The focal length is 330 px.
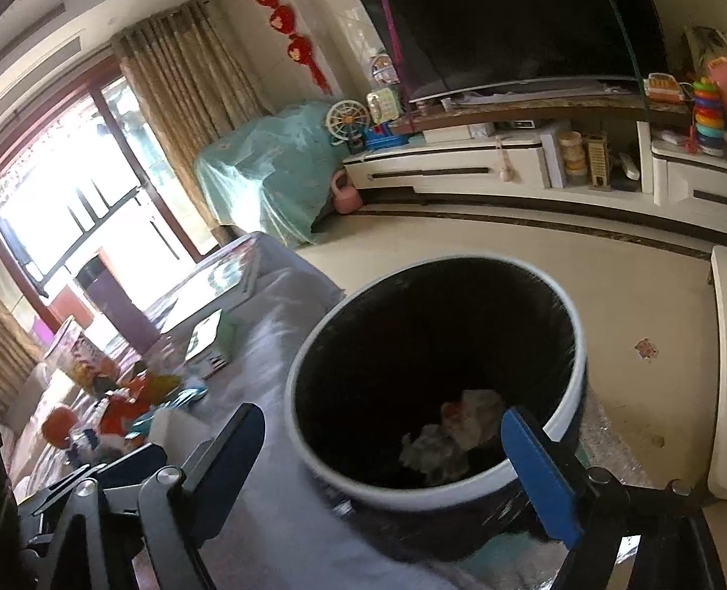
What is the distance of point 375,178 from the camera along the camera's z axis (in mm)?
1572

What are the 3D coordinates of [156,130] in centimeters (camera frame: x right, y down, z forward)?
(-138.1, -111.4, 168.5)

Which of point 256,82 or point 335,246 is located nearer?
point 335,246

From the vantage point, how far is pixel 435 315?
0.874 ft

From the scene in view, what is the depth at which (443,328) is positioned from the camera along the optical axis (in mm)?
271

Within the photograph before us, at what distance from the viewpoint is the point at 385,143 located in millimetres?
1489

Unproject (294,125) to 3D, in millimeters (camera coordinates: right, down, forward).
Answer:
(-393, -951, 1649)

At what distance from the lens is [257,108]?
2.138 meters

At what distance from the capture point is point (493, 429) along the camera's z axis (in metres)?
0.258

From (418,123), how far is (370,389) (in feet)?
4.090

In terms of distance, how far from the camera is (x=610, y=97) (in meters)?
0.681

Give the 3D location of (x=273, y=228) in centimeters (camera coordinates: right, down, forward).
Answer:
(-47.5, -35.5, 167.7)

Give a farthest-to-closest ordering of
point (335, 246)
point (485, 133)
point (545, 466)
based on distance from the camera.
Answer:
point (335, 246) > point (485, 133) > point (545, 466)

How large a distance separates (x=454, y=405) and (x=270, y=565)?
0.222 metres

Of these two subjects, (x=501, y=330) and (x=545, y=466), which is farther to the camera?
(x=501, y=330)

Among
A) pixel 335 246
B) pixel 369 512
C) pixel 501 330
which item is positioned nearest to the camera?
pixel 369 512

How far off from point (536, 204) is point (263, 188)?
122.0cm

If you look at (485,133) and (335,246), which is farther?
(335,246)

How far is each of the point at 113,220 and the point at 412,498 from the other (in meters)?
3.388

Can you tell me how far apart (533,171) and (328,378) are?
1.051m

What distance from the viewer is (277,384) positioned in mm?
249

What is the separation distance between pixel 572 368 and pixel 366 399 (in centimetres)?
17.5

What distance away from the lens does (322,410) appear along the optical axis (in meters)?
0.230
